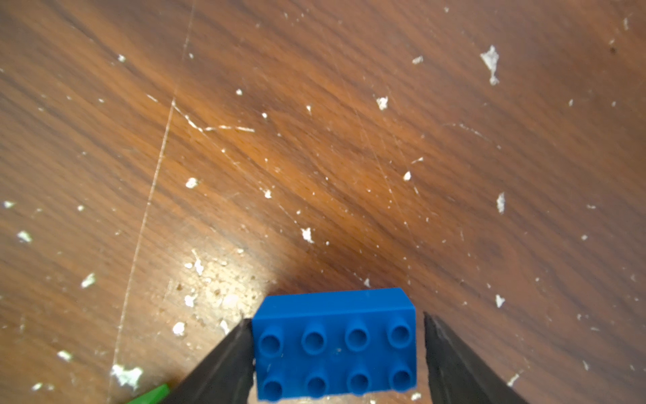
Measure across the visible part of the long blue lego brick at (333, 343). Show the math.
Physical size ≈ 5.8 cm
Edges: (255, 349), (415, 338)
Size in the image = √((415 − 255)² + (349 − 338)²) = 160 px
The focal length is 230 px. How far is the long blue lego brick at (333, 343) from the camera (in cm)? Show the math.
Distance from the camera = focal length × physical size / size in the image = 230 × 5.8 / 160 = 8.3 cm
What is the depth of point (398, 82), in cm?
10.3
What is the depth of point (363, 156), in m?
0.104
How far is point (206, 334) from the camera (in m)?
0.103
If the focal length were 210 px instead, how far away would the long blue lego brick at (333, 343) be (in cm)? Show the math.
Distance from the camera = focal length × physical size / size in the image = 210 × 5.8 / 160 = 7.6 cm
